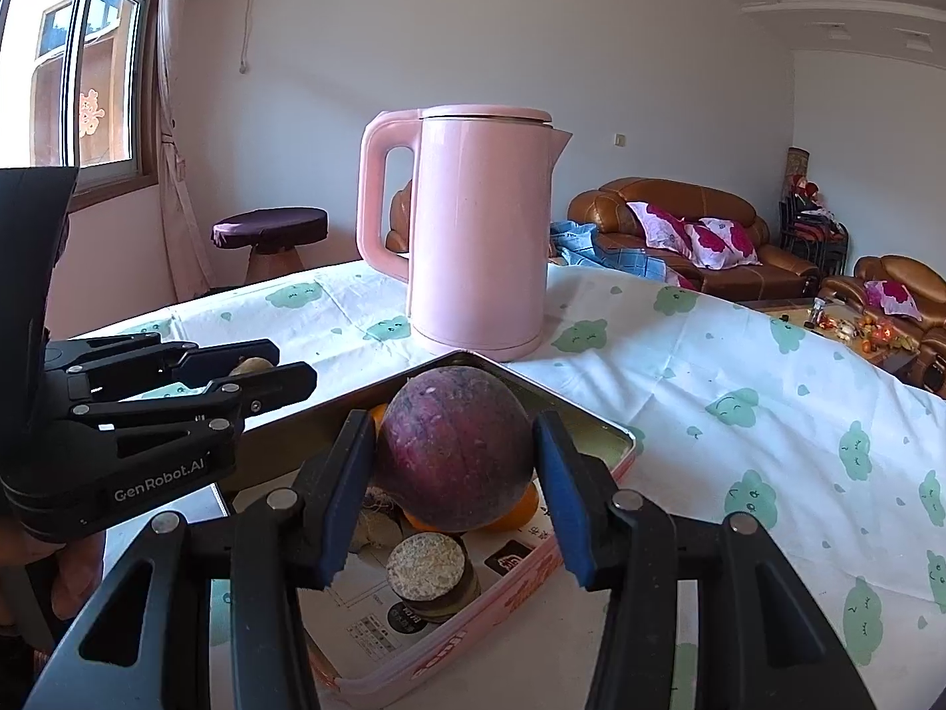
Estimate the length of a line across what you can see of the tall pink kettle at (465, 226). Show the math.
Physical span ≈ 18.4 cm
Edges: (357, 210), (547, 239)
Span in the image = √((547 - 357)² + (239 - 210)²) = 192 px
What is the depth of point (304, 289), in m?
0.45
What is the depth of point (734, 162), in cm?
283.3
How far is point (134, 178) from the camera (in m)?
1.45
